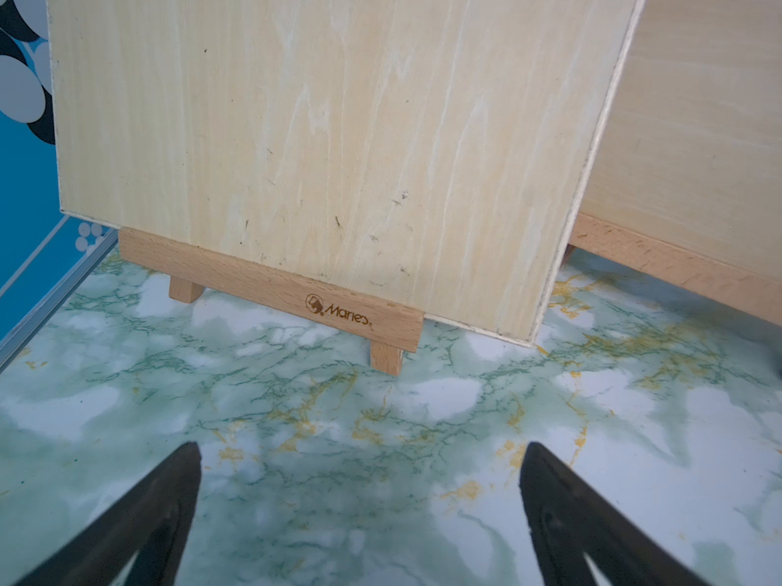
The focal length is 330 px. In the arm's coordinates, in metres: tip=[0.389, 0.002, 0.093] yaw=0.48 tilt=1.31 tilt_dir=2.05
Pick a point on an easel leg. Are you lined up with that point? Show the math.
Easel leg: pixel (391, 366)
Where the gripper would land if lowered vertically: (352, 535)
Offset right in the image ≈ 0.024 m
Offset up in the image ≈ 0.078 m
Image right, in the arm's axes = (cos(yaw), sin(yaw)) = (cos(0.48), sin(0.48)) = (0.887, 0.462)
Image up, in the arm's axes = (-sin(yaw), cos(yaw)) = (-0.462, 0.887)
Move = offset right × image right + offset up × image up = 0.024 × (0.887, 0.462) + 0.078 × (-0.462, 0.887) = (-0.015, 0.080) m
Goal = tip + move = (0.389, 0.002) + (-0.015, 0.080) = (0.374, 0.082) m
Length of the move = √((-0.015)² + 0.080²) = 0.081 m
Lined up (within 0.02 m)? 0.081 ≥ 0.02, so no
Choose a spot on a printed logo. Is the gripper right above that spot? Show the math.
Printed logo: pixel (313, 302)
Where the gripper would land if lowered vertically: (352, 535)
Offset right in the image ≈ -0.022 m
Offset up in the image ≈ 0.086 m
Image right, in the arm's axes = (cos(yaw), sin(yaw)) = (cos(0.48), sin(0.48)) = (0.887, 0.462)
Image up, in the arm's axes = (-sin(yaw), cos(yaw)) = (-0.462, 0.887)
Move = offset right × image right + offset up × image up = -0.022 × (0.887, 0.462) + 0.086 × (-0.462, 0.887) = (-0.059, 0.066) m
Goal = tip + move = (0.389, 0.002) + (-0.059, 0.066) = (0.330, 0.068) m
Length of the move = √((-0.059)² + 0.066²) = 0.089 m
Lined up (within 0.02 m)? 0.089 ≥ 0.02, so no
